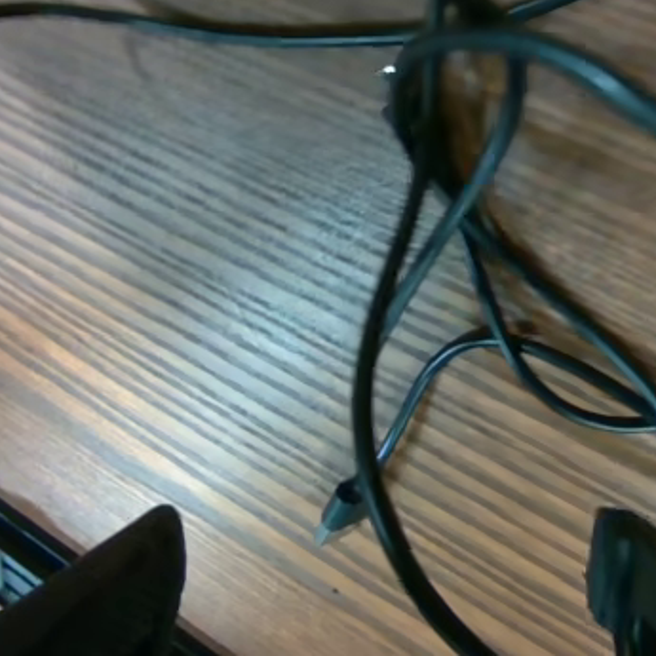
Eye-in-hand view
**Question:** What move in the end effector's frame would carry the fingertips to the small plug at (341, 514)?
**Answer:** left 1.7 cm, down 6.4 cm, forward 7.4 cm

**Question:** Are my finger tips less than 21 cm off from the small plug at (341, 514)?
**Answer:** yes

